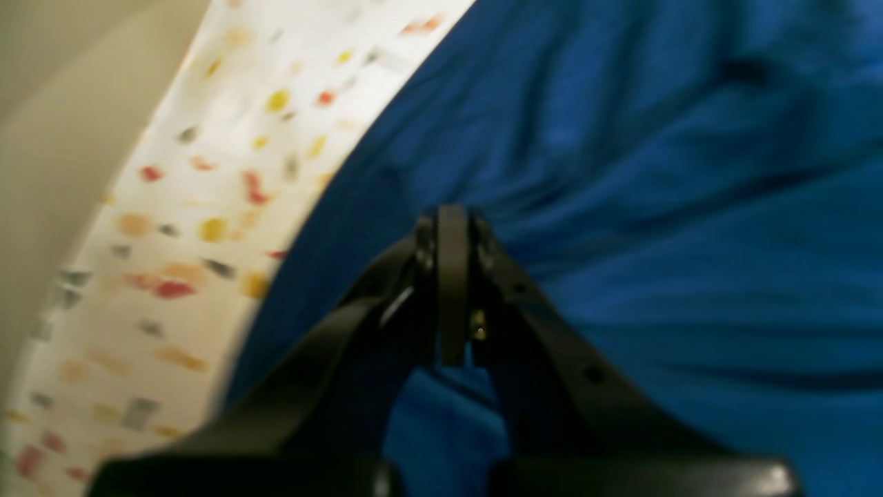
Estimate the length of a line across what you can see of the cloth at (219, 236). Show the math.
True size ≈ 9.2 cm
Edges: (119, 173), (274, 271)
Size in pixels = √((274 - 119)² + (271 - 173)²) = 183 px
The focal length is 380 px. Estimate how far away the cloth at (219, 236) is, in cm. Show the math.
Distance = focal length · true size / size in pixels = 380 · 9.2 / 183 = 19.1 cm
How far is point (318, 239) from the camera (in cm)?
17.5
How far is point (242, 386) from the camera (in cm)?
16.6
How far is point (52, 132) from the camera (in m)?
0.196
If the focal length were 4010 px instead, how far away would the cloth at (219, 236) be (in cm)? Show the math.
Distance = focal length · true size / size in pixels = 4010 · 9.2 / 183 = 201.6 cm
